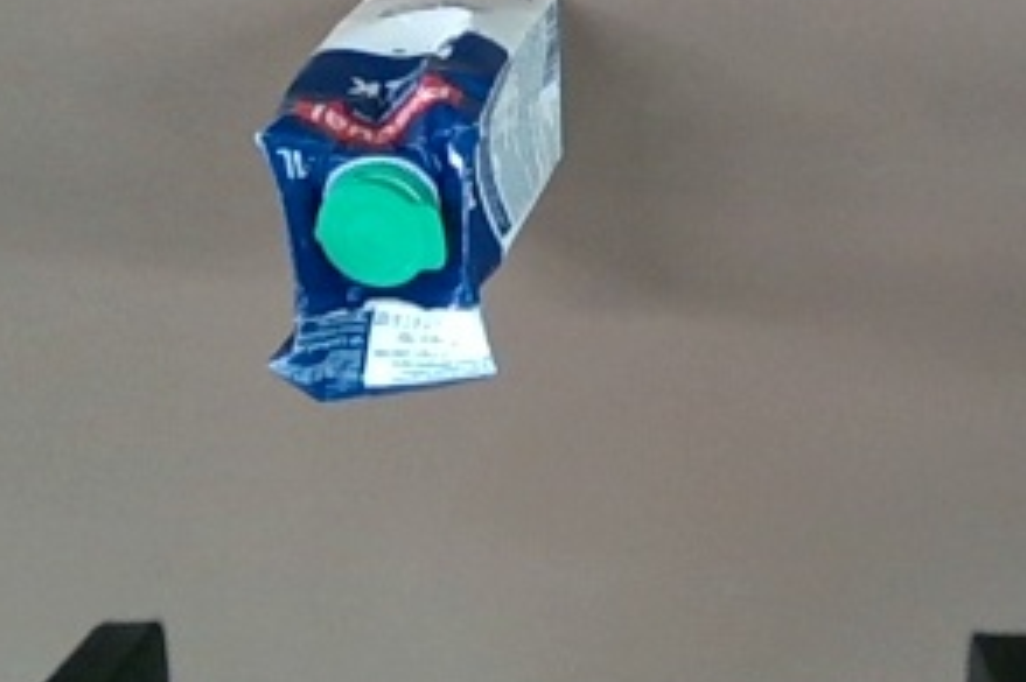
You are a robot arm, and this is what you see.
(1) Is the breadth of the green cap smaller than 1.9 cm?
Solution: no
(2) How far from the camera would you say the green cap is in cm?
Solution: approx. 35.1 cm
